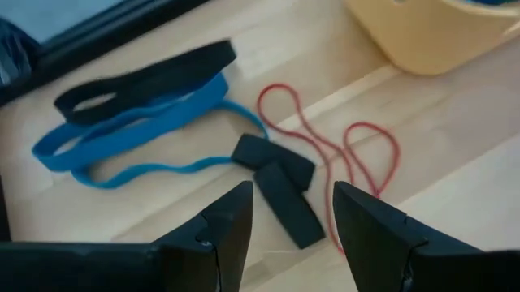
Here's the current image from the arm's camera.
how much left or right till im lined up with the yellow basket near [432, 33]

right 8.9 cm

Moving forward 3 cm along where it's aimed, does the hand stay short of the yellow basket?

yes

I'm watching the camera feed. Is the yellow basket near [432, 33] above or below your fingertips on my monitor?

above

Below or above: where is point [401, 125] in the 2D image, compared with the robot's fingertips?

above

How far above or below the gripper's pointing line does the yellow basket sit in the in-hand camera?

up 6.7 cm

